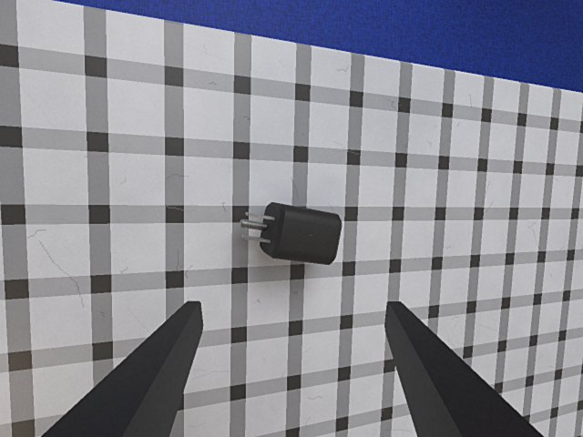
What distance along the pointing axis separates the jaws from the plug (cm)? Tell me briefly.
Looks like 6.2 cm.
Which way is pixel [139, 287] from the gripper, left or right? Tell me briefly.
Going by the photo, left.
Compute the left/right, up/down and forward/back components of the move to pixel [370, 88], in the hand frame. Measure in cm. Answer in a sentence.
It's 5.0 cm right, 7.9 cm up and 13.7 cm forward.
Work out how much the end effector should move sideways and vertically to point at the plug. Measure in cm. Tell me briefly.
0.1 cm right and 0.7 cm up, roughly.
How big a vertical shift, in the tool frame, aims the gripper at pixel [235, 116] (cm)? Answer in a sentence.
Pixel [235, 116] is 6.4 cm up.
